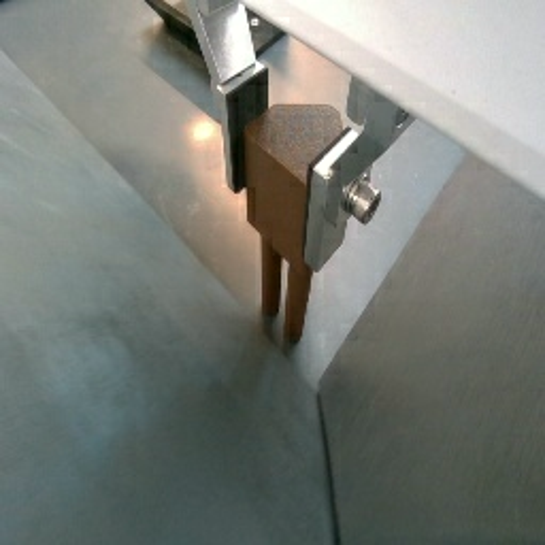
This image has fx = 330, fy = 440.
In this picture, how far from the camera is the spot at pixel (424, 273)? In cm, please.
approximately 19.2 cm
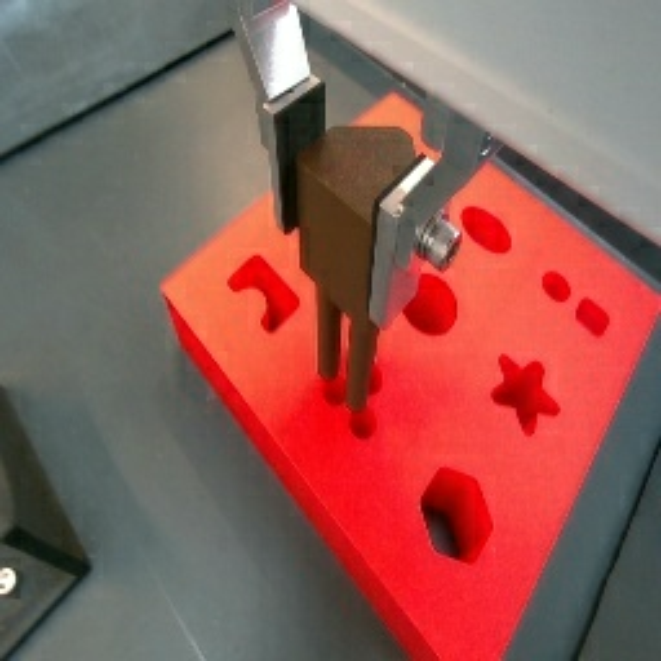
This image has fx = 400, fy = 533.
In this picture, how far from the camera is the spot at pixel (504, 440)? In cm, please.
approximately 21.6 cm
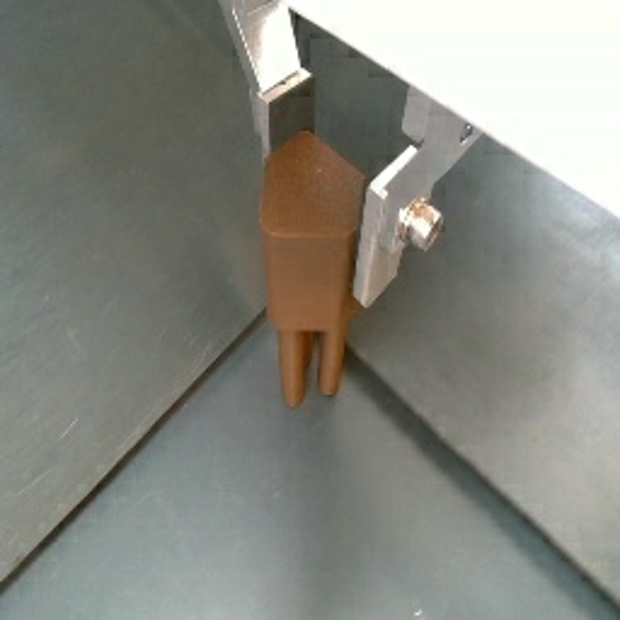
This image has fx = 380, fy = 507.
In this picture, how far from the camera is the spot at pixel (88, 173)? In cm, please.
approximately 17.0 cm
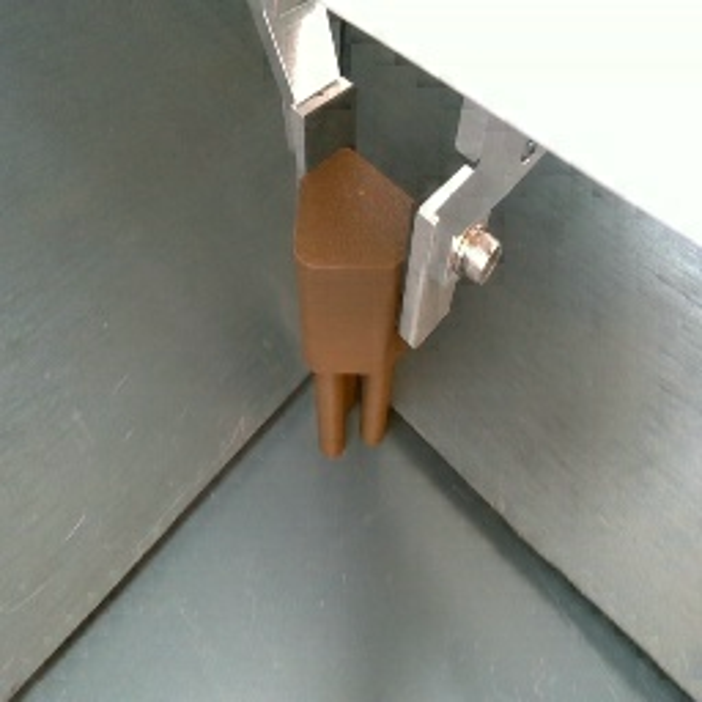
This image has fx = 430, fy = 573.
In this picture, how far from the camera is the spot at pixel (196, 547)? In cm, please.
approximately 18.2 cm
